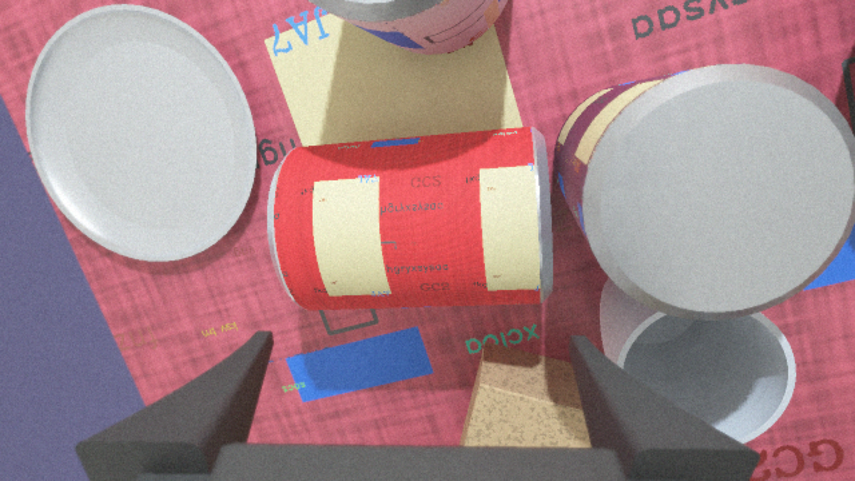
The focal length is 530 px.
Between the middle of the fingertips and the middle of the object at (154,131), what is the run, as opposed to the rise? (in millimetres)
175
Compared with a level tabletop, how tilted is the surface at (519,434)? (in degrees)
0
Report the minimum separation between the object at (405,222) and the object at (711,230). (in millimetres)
5
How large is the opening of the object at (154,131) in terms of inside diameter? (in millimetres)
125
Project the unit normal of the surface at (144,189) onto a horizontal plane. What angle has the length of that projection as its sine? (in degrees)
0
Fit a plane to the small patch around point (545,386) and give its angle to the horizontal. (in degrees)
90
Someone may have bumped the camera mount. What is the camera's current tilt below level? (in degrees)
73
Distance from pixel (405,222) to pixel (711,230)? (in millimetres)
102
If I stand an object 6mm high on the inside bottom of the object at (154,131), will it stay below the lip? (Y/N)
Y.
